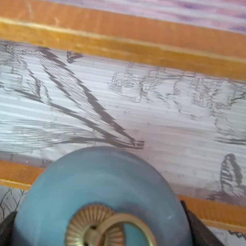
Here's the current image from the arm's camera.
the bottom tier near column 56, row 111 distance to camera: 227 mm
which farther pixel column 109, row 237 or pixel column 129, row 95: Pixel column 129, row 95
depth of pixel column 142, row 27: 80 mm
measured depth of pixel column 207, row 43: 81 mm
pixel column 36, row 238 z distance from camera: 74 mm
